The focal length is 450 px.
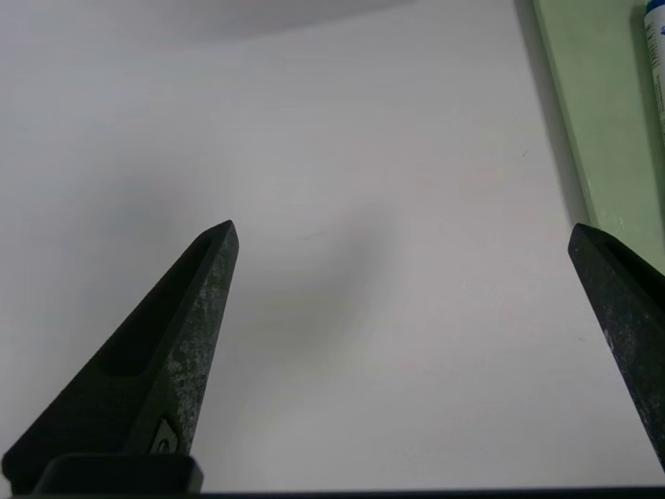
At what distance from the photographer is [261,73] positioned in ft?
0.90

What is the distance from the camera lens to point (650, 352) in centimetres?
8.3

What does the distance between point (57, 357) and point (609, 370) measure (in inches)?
11.97

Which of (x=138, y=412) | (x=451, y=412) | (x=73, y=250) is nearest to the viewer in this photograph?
(x=138, y=412)

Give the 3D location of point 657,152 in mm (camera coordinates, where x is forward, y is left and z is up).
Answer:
(229, -179, 54)

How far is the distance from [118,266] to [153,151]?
0.234 ft

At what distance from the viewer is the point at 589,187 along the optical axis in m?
0.23

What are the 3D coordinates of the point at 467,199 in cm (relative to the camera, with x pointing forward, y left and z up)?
(24.4, -7.5, 2.8)

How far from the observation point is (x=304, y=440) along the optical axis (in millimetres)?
238

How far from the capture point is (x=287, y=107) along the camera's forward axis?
0.27 meters

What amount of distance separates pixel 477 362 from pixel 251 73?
0.21m

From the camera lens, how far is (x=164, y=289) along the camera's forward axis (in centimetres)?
9.7

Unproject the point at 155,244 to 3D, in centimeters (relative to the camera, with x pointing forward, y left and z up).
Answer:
(26.8, 10.2, 0.3)

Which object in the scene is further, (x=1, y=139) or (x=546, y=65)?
(x=1, y=139)

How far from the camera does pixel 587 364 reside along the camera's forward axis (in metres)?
0.22

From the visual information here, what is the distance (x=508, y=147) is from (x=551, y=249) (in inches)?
2.44

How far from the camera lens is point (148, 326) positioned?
0.286ft

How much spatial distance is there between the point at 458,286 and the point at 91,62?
0.875 feet

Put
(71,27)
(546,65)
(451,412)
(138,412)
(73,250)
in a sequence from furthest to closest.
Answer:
(71,27), (73,250), (546,65), (451,412), (138,412)

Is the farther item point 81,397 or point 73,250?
point 73,250

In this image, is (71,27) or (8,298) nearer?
(8,298)

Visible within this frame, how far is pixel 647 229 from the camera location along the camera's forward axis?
8.82 inches

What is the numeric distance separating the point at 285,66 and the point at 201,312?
215 mm
